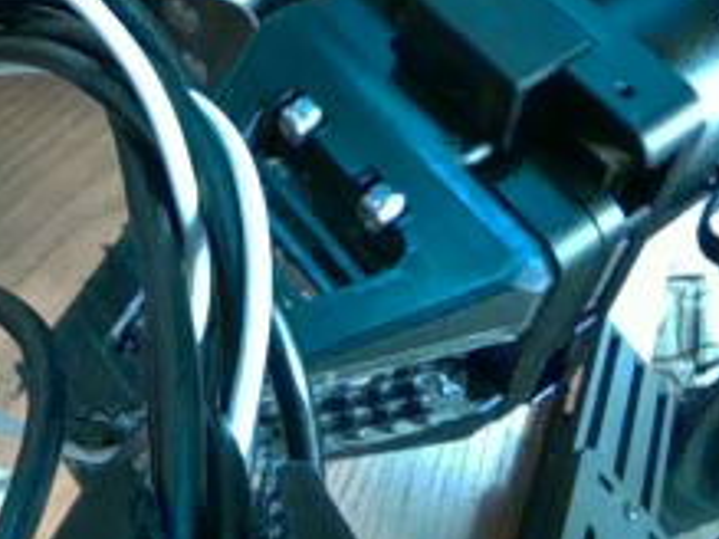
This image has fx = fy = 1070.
For this image, determine the depth of pixel <490, 527>. (in centimetres)
Answer: 46.2
does pixel <510, 277> sit further than 7.3 centimeters away from the lens
True or false?
Answer: True
Find the depth of pixel <165, 284>. (in centimetres)
Answer: 10.7
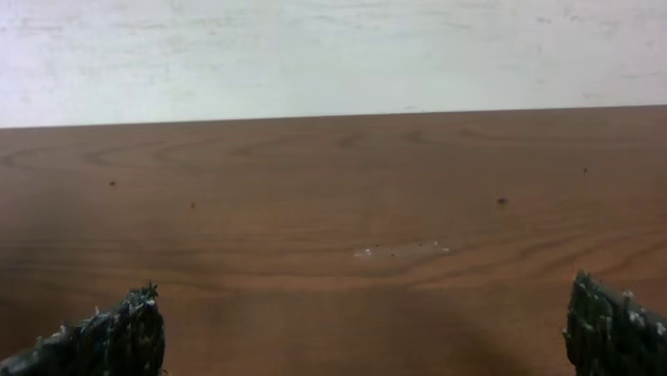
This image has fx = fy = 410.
For this image, determine the depth of pixel <1, 45>. (in centimetres)
Answer: 56.2
does pixel <226, 72> sit further than 20 centimeters away from the lens
True or false?
Answer: True
Find the depth of pixel <423, 272>. (in centimetres)
Answer: 32.4
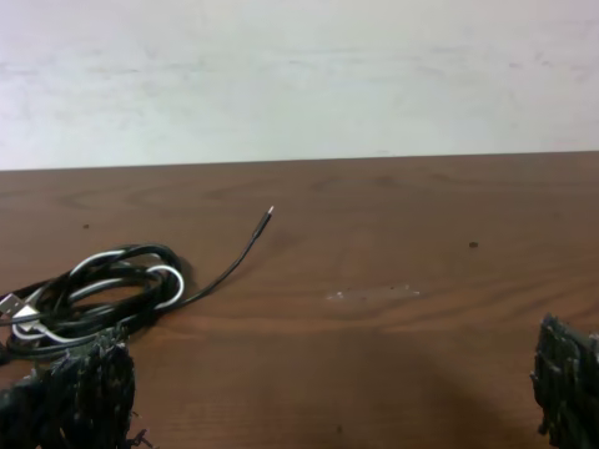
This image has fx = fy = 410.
For this image, determine the depth of pixel <50, 105>. (in centimetres)
Answer: 57.6
does pixel <321, 97> sit further than 100 centimeters away from the lens
True or false?
Answer: False
Find the depth of pixel <266, 331>. (in centimetres)
Answer: 32.0
